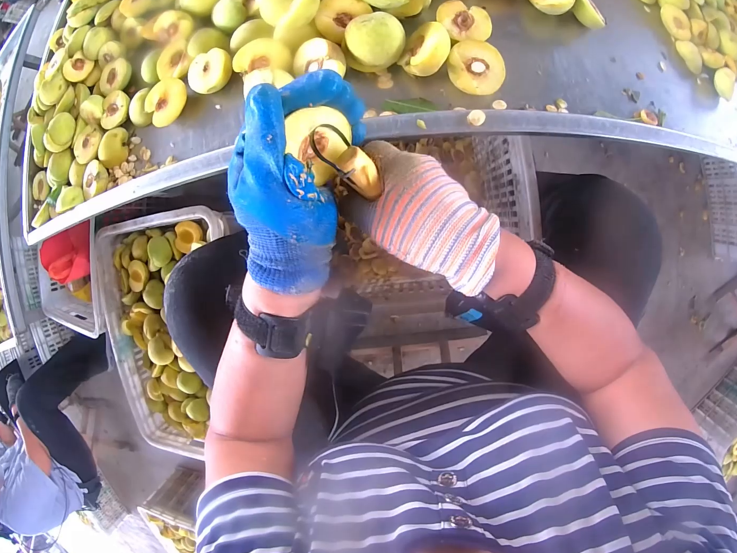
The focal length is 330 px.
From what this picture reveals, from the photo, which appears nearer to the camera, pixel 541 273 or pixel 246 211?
pixel 246 211

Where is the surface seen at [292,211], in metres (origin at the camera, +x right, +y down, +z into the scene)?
(-0.046, -0.039, 0.191)

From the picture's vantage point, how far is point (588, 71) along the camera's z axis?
266mm

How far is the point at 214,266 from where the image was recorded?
0.28m

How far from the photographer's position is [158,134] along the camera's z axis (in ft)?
1.11

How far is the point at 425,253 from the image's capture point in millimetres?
216

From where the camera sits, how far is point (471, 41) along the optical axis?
0.827 feet

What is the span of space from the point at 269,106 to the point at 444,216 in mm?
130

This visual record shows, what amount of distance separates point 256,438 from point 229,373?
0.07 metres

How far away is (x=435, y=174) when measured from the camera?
0.702 feet

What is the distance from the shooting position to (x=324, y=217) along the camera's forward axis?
0.22m

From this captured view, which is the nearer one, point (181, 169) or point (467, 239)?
point (467, 239)

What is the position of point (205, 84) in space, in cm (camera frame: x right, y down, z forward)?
(-18.3, -21.7, 28.7)

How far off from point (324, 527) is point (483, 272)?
0.20m

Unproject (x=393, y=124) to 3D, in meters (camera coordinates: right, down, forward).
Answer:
(0.021, -0.131, 0.261)

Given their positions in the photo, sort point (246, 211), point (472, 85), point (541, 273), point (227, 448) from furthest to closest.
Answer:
point (472, 85)
point (227, 448)
point (541, 273)
point (246, 211)

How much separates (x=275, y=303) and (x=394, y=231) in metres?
0.10

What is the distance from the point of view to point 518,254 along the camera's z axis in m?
0.21

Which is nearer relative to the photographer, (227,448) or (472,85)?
(227,448)

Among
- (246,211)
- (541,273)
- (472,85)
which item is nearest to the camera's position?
(246,211)

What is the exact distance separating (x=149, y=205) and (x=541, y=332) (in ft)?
2.90

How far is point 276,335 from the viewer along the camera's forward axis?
0.749 ft

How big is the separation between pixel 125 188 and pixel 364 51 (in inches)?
12.00
